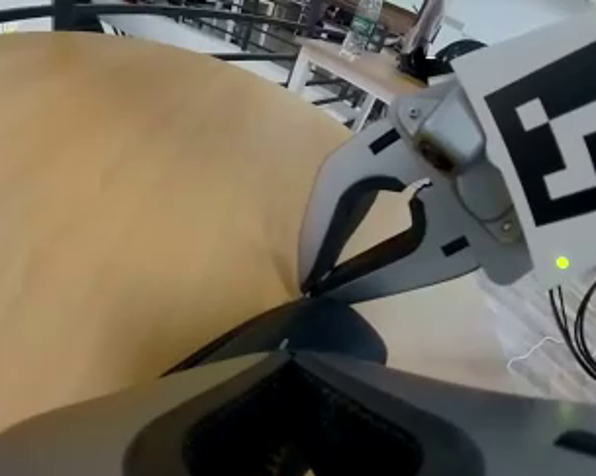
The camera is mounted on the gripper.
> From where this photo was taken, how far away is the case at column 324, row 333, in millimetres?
155 millimetres
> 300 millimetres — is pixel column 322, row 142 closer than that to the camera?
nope
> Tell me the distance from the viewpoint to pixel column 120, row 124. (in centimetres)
27.6 centimetres
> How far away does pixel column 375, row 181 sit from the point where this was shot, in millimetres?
150 millimetres
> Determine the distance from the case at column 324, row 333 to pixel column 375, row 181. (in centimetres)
8.5 centimetres
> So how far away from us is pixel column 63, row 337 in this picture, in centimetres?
13.5 centimetres
